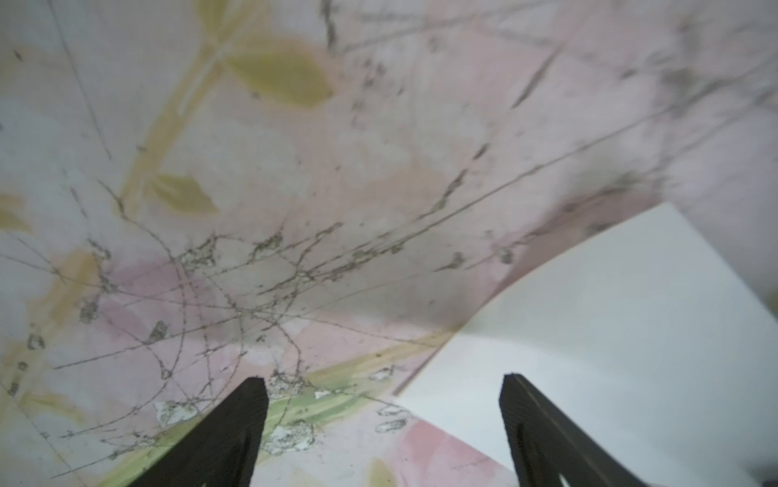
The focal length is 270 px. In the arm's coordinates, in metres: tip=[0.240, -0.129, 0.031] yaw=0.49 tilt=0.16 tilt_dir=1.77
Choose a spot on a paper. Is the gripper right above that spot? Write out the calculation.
Paper: at (633, 328)
Spot straight below the gripper: (381, 349)
Gap right in the image ~ 0.104 m
Gap up in the image ~ 0.008 m
Image right, in the arm's axes = (cos(yaw), sin(yaw)) = (cos(0.49), sin(0.49)) = (0.882, 0.471)
Image up, in the arm's axes = (-sin(yaw), cos(yaw)) = (-0.471, 0.882)
Move = gap right * image right + gap up * image up = 0.104 * (0.882, 0.471) + 0.008 * (-0.471, 0.882) = (0.088, 0.056) m
Target = tip + move = (0.240, -0.129) + (0.088, 0.056) = (0.328, -0.073) m
Distance to move = sqrt(0.088**2 + 0.056**2) = 0.104 m
Lined up (within 0.02 m)? 0.104 >= 0.02, so no
